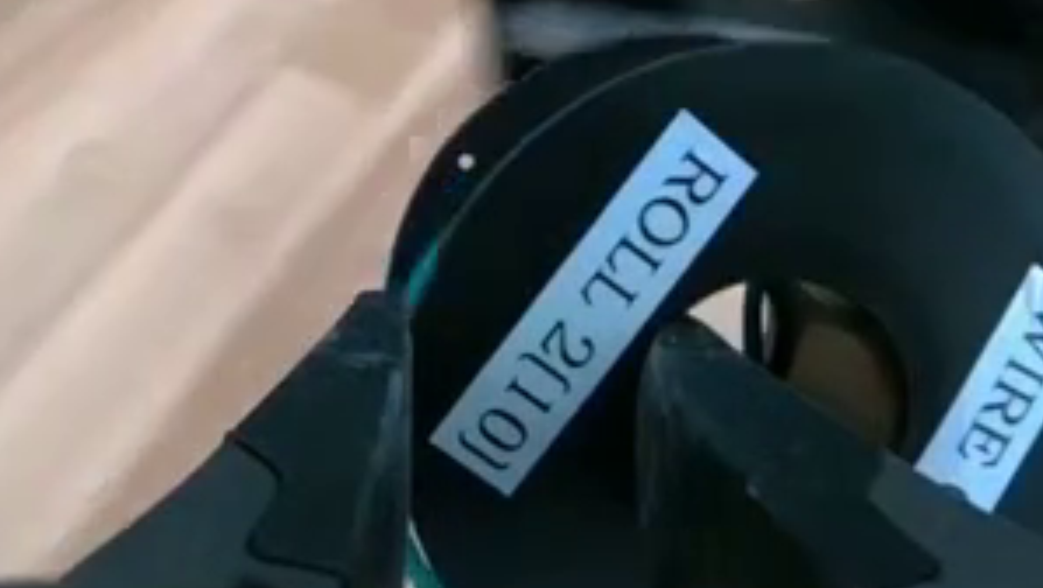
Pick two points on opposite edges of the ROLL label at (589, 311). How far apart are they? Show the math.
True size ≈ 3.8 cm
Edges: (469, 468), (719, 143)
Apparent size = √((719 - 469)² + (468 - 143)²) = 410 px
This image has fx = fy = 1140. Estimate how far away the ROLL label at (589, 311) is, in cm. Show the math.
Distance = focal length · true size / apparent size = 1140 · 3.8 / 410 = 10.6 cm
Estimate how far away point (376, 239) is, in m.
0.420
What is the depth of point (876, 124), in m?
0.110
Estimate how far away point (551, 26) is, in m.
0.186
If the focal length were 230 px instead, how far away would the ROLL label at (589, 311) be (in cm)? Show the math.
Distance = focal length · true size / apparent size = 230 · 3.8 / 410 = 2.1 cm
